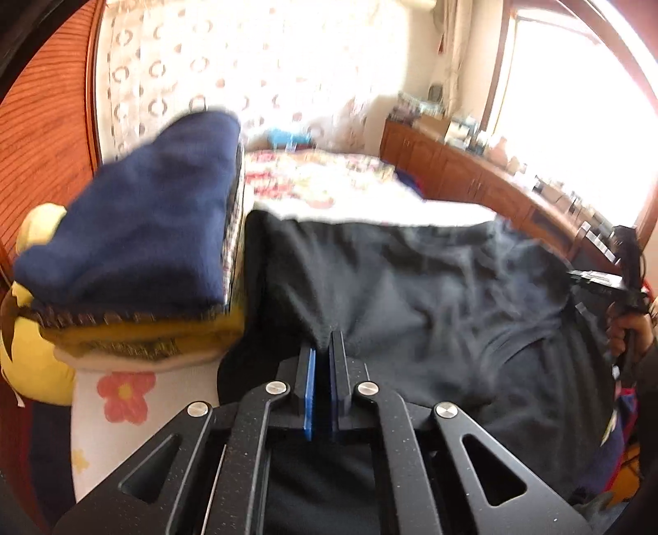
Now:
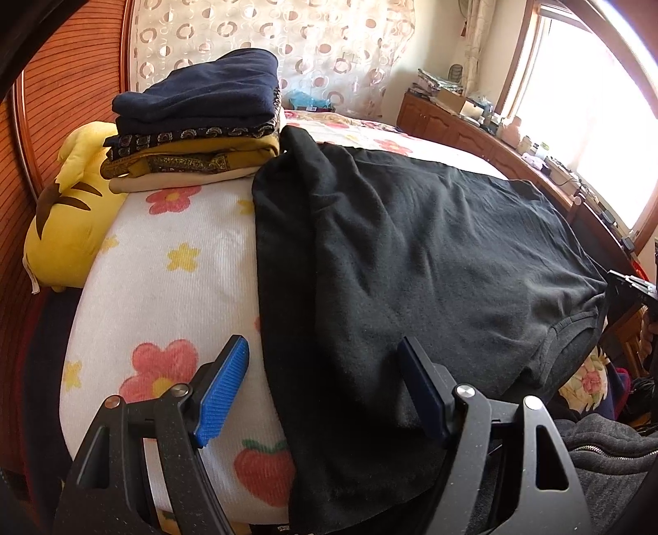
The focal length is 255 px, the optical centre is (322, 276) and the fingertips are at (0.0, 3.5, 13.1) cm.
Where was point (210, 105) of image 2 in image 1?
[126, 286]
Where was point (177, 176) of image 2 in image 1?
[122, 360]
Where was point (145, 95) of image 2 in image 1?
[50, 252]
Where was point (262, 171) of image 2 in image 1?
[228, 353]
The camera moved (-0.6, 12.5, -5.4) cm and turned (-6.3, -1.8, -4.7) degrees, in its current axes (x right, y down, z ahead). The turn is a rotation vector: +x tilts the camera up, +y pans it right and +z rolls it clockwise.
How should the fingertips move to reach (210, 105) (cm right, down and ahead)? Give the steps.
In image 1: (126, 286)
Lens distortion: too large to triangulate
Depth ≈ 15.7 cm
Right of the camera ≈ -9.0 cm
Down from the camera ≈ -13.9 cm
Offset = (right, down, depth) - fingertips = (-9.0, -13.9, 15.7) - (0.0, 3.5, 13.1) = (-9.0, -17.4, 2.6) cm
Would closing now pinch that exact spot? no
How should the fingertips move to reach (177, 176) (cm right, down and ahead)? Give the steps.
In image 1: (122, 360)
Lens distortion: too large to triangulate
Depth ≈ 19.2 cm
Right of the camera ≈ -13.2 cm
Down from the camera ≈ -9.2 cm
Offset = (right, down, depth) - fingertips = (-13.2, -9.2, 19.2) - (0.0, 3.5, 13.1) = (-13.2, -12.7, 6.1) cm
Would closing now pinch that exact spot? no
